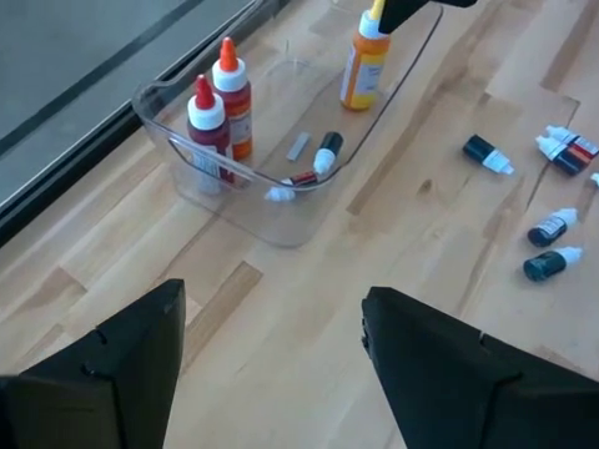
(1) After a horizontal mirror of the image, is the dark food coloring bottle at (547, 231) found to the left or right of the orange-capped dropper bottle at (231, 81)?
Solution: left
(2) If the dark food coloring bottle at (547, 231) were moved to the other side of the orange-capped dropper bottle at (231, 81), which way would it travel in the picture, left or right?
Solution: left
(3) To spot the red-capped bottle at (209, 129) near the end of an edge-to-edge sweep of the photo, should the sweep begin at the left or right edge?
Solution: right
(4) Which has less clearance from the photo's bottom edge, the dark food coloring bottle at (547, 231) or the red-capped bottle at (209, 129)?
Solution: the dark food coloring bottle
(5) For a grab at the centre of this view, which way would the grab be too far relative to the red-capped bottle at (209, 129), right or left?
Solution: right
